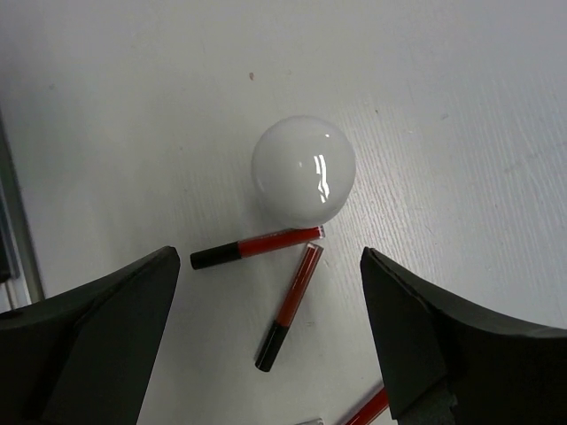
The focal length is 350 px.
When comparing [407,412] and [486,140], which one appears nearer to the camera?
[407,412]

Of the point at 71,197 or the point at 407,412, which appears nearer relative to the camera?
the point at 407,412

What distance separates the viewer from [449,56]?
0.869 feet

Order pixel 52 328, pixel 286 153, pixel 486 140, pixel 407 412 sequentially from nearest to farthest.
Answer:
pixel 52 328 → pixel 407 412 → pixel 286 153 → pixel 486 140

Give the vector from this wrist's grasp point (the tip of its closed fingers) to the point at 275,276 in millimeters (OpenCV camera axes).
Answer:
(0, 29, 121)

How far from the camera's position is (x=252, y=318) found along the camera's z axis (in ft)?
0.89

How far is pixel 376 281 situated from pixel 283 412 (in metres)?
0.20

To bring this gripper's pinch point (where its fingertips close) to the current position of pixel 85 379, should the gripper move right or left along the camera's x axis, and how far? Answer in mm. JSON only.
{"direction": "left", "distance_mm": 41}

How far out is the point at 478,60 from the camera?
0.866 ft

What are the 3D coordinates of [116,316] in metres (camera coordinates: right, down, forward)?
(-0.047, 0.028, 0.096)

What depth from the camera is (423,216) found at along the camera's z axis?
0.27m

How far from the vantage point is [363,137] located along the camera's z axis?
268 mm

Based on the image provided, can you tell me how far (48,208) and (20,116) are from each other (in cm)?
7.9

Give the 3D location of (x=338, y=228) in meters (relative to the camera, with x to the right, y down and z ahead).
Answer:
(0.042, 0.009, 0.269)

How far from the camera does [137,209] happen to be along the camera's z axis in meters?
0.28

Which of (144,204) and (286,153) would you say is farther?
(144,204)

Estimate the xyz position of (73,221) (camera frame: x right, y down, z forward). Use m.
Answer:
(-0.171, 0.003, 0.278)

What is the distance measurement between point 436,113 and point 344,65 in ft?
0.26

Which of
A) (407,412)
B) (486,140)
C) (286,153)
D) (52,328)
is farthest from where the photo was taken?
(486,140)

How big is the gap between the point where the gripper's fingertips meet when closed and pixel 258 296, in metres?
0.13

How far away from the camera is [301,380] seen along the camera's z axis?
270 millimetres

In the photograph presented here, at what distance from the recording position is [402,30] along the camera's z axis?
266 mm

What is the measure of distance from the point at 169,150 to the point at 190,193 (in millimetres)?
38

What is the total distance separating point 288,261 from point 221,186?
7.9 cm

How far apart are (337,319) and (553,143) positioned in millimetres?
212

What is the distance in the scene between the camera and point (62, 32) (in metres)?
0.28

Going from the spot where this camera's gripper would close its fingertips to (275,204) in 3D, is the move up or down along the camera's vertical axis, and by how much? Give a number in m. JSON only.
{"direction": "up", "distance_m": 0.021}
